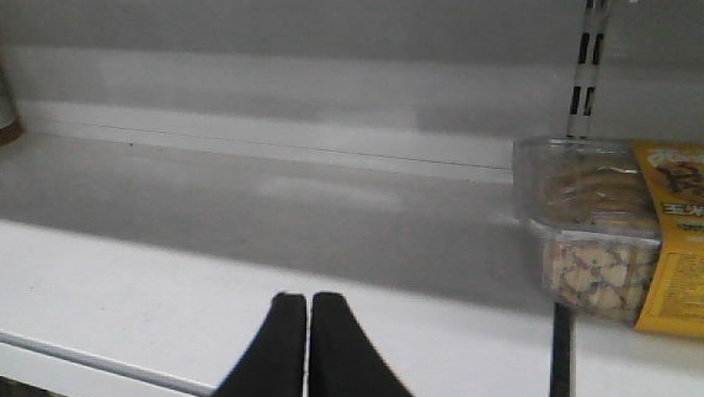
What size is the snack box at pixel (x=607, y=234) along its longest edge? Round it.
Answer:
About 15 cm, I think.
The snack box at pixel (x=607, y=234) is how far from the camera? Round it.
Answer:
Maybe 39 cm.
